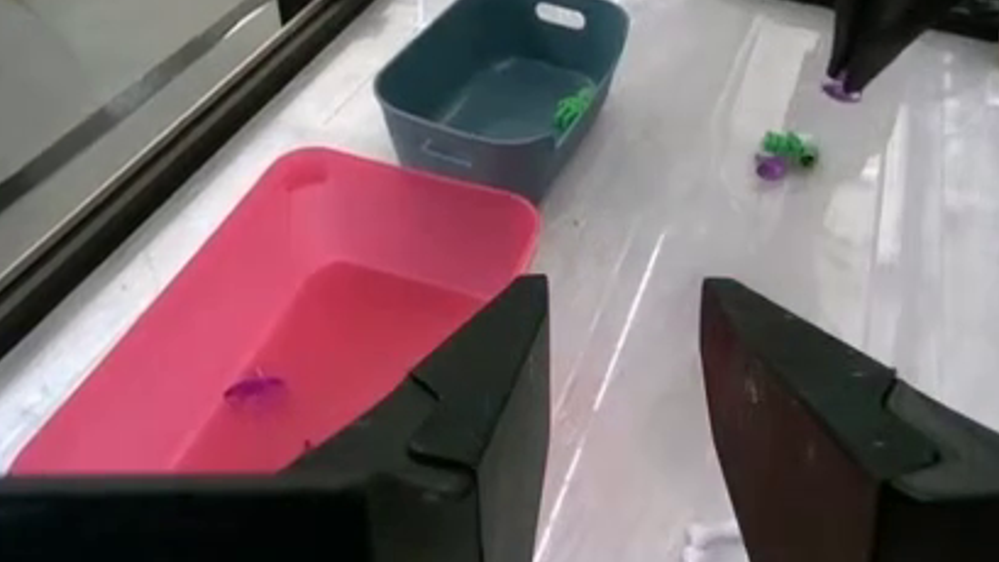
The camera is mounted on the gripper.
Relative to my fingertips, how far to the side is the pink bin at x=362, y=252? Roughly 0.107m left for the pink bin at x=362, y=252.
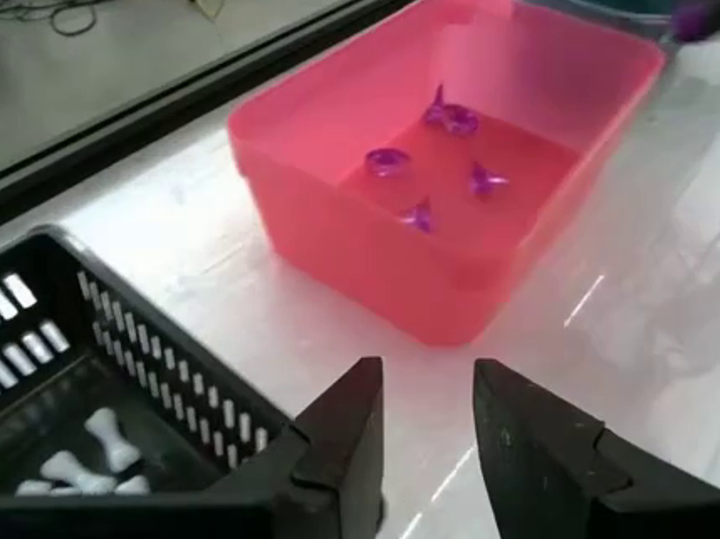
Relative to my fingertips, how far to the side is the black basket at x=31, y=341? Roughly 0.138m left for the black basket at x=31, y=341.
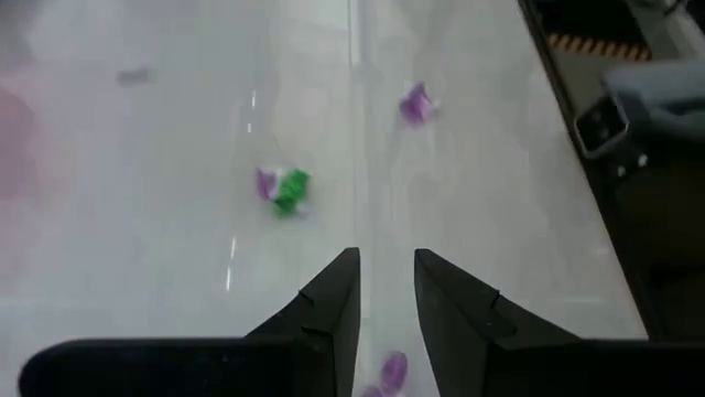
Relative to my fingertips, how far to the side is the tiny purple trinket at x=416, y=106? Roughly 0.042m right for the tiny purple trinket at x=416, y=106.
